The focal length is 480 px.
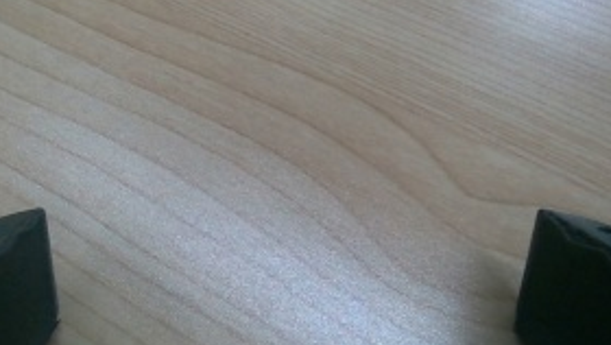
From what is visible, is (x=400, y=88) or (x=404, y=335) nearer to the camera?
(x=404, y=335)

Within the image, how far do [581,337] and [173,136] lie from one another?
0.291 feet

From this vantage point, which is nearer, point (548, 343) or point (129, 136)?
point (548, 343)

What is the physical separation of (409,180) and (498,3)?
0.07 metres

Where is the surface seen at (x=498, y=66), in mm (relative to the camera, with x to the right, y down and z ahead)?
(50, -28, 133)

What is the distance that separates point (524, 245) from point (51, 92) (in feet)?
0.39

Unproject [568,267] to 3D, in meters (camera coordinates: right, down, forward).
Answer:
(0.040, 0.015, 0.078)

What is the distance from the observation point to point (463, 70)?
132 mm

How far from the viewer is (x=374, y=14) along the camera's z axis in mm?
139

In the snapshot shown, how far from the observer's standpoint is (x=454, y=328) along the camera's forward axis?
0.321 ft

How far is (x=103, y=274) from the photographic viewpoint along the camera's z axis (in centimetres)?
9.5

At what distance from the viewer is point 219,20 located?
132 mm

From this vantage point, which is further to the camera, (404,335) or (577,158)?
(577,158)

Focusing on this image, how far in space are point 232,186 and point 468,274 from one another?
54mm

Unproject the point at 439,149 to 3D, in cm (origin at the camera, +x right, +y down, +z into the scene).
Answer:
(3.1, -0.5, 11.9)

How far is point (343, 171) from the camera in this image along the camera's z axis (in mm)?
113

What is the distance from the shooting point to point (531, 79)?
0.13m

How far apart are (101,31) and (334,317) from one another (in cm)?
9.7

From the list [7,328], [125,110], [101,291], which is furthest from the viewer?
[125,110]

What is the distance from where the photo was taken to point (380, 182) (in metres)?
0.11

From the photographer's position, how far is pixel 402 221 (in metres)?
0.11

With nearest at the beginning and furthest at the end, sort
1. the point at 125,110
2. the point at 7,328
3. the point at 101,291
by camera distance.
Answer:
the point at 7,328 → the point at 101,291 → the point at 125,110

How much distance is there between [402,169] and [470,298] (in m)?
0.03
